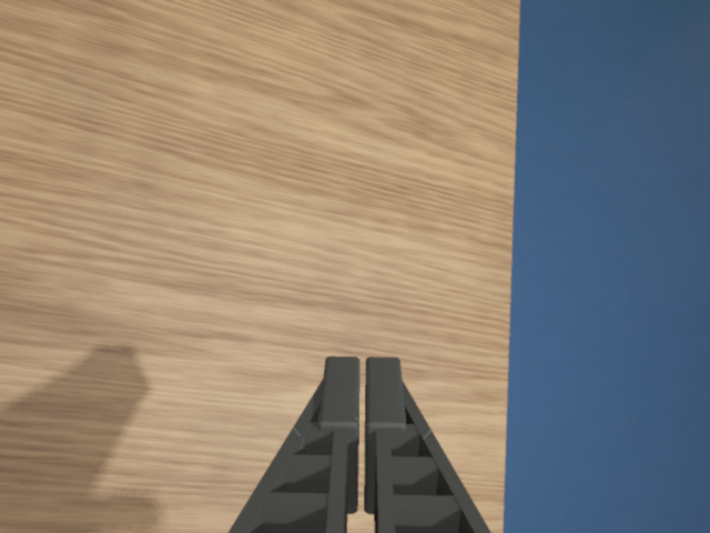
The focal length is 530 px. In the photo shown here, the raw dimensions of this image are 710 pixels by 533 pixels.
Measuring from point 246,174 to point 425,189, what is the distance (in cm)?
9.7

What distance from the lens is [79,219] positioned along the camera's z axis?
230 mm

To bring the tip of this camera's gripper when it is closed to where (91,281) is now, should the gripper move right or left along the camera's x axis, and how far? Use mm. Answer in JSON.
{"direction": "left", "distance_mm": 113}

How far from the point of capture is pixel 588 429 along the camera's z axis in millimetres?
1378

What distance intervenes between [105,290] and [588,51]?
5.886ft

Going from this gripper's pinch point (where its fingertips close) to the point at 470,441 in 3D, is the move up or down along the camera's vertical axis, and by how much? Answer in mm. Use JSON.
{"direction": "down", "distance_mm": 64}

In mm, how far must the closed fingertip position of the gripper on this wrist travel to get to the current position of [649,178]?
1812

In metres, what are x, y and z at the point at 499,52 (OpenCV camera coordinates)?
(0.090, -0.133, 0.332)

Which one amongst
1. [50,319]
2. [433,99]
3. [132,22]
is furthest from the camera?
[433,99]

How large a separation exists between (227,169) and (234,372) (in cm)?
9.6

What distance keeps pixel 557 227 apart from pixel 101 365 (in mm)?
1430

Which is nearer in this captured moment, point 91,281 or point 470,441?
point 91,281

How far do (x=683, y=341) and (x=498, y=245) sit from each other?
5.072 ft

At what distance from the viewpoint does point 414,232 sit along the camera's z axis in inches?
11.23

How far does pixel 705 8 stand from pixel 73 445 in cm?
240.4

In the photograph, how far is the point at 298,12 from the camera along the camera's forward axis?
0.945ft

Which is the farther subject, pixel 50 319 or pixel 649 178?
pixel 649 178

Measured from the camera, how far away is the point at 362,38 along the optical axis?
0.299 m

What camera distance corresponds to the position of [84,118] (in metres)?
0.239

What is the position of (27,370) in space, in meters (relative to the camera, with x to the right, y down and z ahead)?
(-0.130, 0.041, 0.212)

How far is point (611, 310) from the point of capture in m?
1.485

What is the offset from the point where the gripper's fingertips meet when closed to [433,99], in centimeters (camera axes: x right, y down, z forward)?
(4.4, -12.1, 20.5)

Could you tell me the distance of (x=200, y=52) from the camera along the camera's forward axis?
0.264 m

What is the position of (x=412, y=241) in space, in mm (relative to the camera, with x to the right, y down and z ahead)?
(30, -13, 284)

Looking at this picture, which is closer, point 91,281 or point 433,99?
point 91,281

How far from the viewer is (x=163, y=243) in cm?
24.0

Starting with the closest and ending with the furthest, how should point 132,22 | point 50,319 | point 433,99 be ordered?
point 50,319 < point 132,22 < point 433,99
